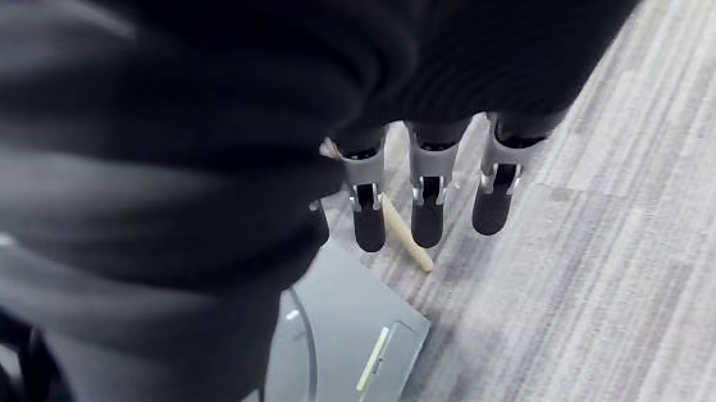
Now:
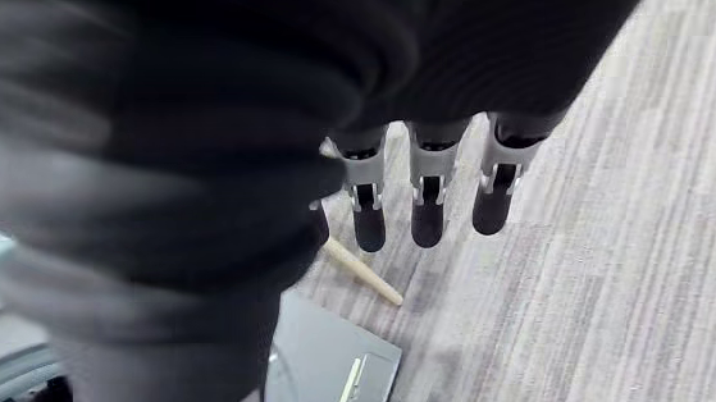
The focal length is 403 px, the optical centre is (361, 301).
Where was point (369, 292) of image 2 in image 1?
[392, 251]
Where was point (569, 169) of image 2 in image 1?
[657, 134]
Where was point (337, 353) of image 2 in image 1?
[366, 319]
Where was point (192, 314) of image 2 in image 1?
on the gripper
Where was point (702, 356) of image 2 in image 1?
out of view
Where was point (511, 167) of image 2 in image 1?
on the gripper
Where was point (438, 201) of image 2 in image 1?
on the gripper
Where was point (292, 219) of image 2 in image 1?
on the gripper
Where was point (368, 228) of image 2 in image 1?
on the gripper
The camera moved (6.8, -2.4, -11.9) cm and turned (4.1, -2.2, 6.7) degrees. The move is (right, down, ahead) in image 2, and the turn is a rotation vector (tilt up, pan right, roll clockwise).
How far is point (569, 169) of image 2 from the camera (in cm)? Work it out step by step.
Same point in image 1: (657, 134)
Lens distortion: small
Corrected for the turn = (657, 134) rotated by (-4.1, 2.2, -6.7) degrees = (652, 129)
Parallax in x = 652 - 569 = 83 px
Pixels from centre = 652 - 361 = 291 px
Depth = (focal length · move right - pixels from centre · move ahead) / parallax = (403 · 6.8 - 291 · (-11.9)) / 83 = (2740.4 - (-3462.9)) / 83 = 6203.3 / 83 = 74.7 cm
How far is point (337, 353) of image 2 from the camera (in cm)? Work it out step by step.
Same point in image 1: (366, 319)
Lens distortion: small
Corrected for the turn = (366, 319) rotated by (-4.1, 2.2, -6.7) degrees = (385, 346)
Parallax in x = 385 - 337 = 48 px
Pixels from centre = 385 - 361 = 24 px
Depth = (focal length · move right - pixels from centre · move ahead) / parallax = (403 · 6.8 - 24 · (-11.9)) / 48 = (2740.4 - (-285.6)) / 48 = 3026 / 48 = 63.0 cm
